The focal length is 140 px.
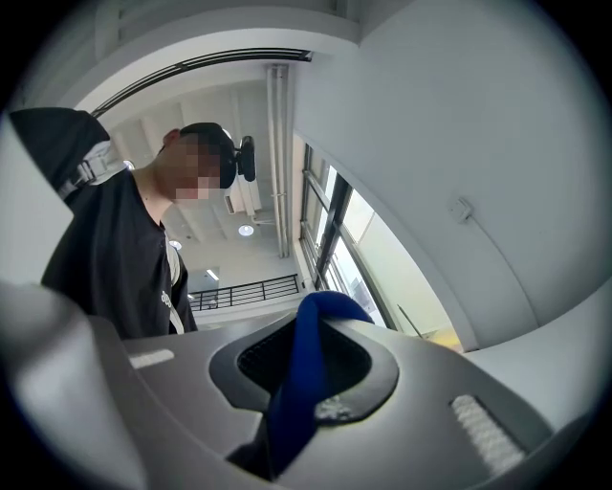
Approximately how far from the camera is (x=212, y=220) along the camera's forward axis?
14.176 feet

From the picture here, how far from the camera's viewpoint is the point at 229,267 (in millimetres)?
4996

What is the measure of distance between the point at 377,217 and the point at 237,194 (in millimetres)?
3855

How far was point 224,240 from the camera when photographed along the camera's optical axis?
512.8cm

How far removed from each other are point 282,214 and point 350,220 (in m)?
3.04

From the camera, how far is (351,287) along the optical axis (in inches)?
82.09

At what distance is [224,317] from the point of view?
4188mm

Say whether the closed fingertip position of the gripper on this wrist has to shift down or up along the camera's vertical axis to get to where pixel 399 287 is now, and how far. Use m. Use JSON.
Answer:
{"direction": "down", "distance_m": 0.359}

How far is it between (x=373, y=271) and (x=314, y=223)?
2.46 meters

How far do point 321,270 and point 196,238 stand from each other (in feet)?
15.47

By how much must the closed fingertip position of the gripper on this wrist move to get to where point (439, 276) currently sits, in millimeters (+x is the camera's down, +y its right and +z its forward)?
(107, 648, 461)

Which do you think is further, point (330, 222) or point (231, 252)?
point (231, 252)

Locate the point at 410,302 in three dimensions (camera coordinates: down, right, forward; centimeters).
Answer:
(52.1, 89.0, 107.5)

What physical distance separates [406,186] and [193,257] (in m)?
6.25

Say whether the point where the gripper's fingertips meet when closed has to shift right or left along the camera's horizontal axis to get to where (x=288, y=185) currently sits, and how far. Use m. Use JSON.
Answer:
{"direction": "left", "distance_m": 0.550}

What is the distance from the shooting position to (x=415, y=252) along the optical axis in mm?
694

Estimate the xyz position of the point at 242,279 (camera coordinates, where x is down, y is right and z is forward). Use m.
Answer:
(1.302, -2.395, 4.854)

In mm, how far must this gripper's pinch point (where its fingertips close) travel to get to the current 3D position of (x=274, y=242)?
6170

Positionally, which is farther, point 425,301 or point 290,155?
point 290,155

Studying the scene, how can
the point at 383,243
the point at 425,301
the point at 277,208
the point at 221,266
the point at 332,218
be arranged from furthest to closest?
the point at 221,266 → the point at 277,208 → the point at 332,218 → the point at 383,243 → the point at 425,301

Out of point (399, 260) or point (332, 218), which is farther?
point (332, 218)

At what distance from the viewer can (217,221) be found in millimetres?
4408

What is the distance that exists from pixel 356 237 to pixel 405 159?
128.1 cm

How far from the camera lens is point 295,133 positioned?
96.22 inches

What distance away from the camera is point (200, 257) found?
4.68 meters

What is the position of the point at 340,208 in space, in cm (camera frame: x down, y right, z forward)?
(-48.9, 43.5, 194.8)

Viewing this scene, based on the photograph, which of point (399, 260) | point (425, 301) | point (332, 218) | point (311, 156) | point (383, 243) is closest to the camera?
point (425, 301)
